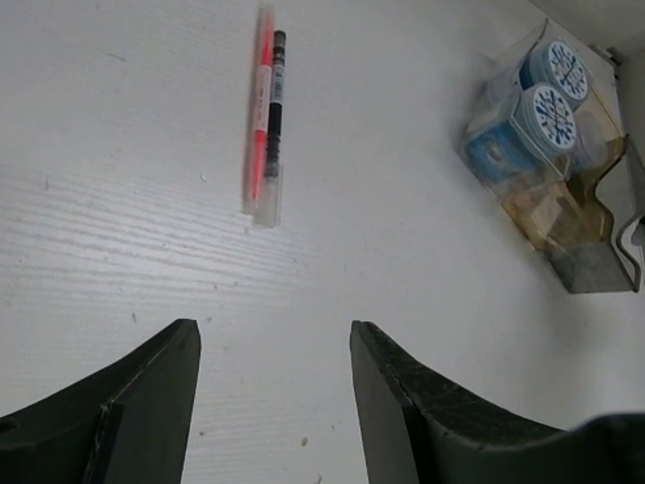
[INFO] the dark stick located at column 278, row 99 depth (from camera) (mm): 352
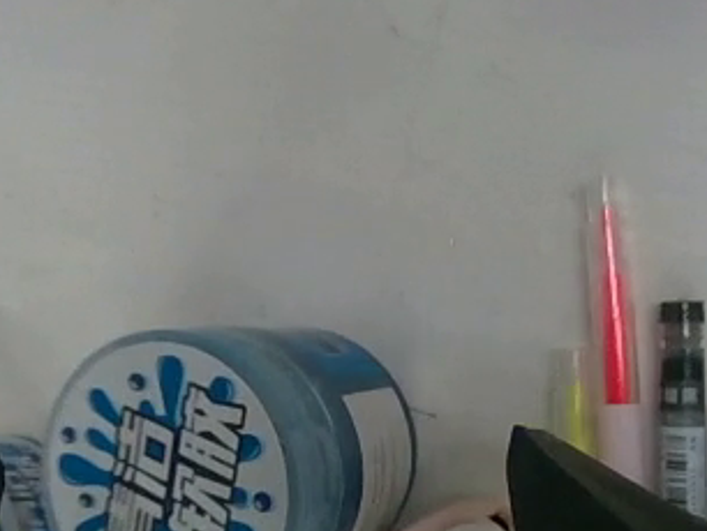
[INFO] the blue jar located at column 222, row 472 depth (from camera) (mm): 177
